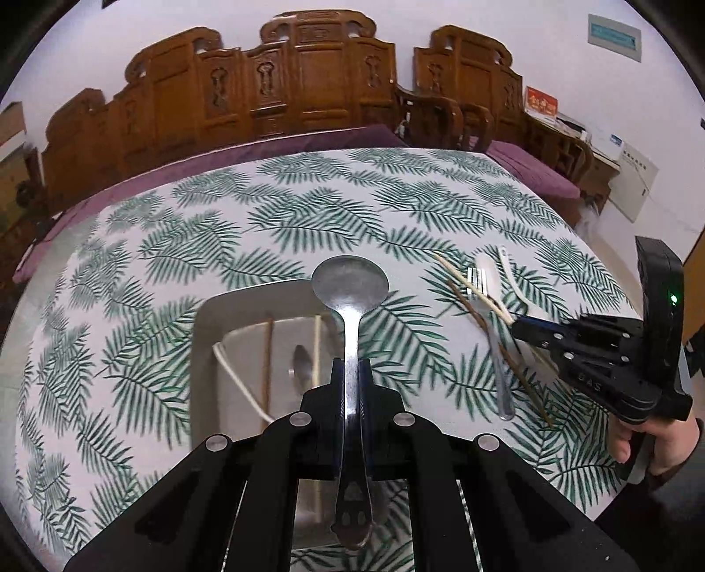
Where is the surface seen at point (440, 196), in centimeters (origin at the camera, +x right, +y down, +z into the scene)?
(16.2, -18.8, 45.2)

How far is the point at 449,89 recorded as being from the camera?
1010 millimetres

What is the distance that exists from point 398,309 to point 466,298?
85 millimetres

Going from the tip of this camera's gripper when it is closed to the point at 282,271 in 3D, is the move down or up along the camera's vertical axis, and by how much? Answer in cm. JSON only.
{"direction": "up", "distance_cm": 6.9}

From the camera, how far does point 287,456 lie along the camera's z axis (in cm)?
6.3

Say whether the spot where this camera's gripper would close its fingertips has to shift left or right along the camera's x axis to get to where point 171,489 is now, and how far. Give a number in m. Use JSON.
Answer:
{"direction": "left", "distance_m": 0.046}

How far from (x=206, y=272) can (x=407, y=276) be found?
0.258 m

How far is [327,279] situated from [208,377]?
0.150 m

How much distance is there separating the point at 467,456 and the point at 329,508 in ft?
0.517

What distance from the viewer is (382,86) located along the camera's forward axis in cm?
97.6

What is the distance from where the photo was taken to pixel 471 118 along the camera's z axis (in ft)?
2.440

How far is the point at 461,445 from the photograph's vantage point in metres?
0.071

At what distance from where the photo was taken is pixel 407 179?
1.612ft

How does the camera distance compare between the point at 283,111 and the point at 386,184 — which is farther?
the point at 283,111

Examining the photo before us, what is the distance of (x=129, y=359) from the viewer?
0.764 feet

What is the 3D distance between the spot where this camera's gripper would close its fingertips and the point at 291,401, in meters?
0.116

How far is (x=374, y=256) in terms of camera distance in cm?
34.1

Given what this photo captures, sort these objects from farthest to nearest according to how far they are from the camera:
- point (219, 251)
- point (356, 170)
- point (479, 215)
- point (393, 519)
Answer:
point (356, 170)
point (479, 215)
point (219, 251)
point (393, 519)

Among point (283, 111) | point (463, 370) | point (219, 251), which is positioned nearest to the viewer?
point (463, 370)

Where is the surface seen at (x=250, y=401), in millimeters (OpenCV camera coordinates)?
(-88, 88, 211)

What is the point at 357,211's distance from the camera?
40.7cm

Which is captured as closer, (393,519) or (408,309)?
(393,519)

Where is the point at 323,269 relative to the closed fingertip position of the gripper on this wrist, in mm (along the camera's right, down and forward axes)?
(-17, -52, 30)

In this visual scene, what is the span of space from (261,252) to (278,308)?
12.3cm

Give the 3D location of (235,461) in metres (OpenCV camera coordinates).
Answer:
(-0.034, 0.048, 0.064)

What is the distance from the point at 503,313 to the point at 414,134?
918 millimetres

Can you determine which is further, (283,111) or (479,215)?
(283,111)
